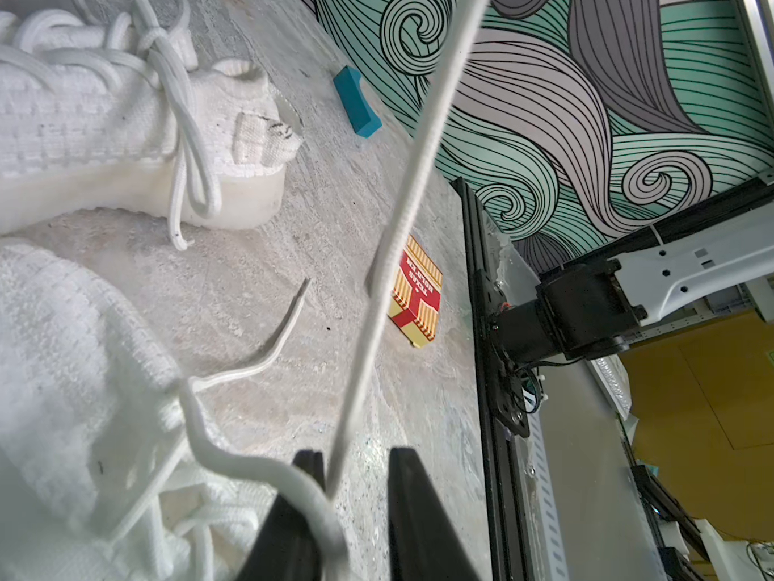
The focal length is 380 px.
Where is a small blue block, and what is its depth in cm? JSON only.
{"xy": [364, 120], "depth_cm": 44.7}
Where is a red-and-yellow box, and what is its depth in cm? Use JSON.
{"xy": [417, 290], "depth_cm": 35.6}
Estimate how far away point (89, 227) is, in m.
0.18
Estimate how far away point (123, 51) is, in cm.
15.4
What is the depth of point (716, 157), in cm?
62.5
